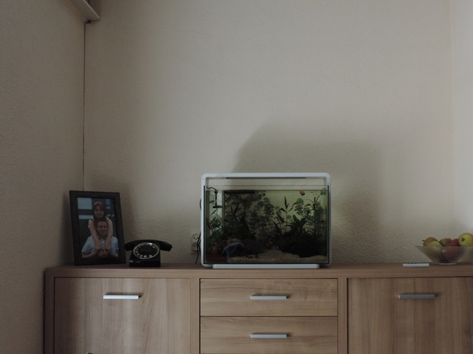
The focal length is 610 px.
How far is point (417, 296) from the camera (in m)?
2.641
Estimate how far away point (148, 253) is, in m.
2.849
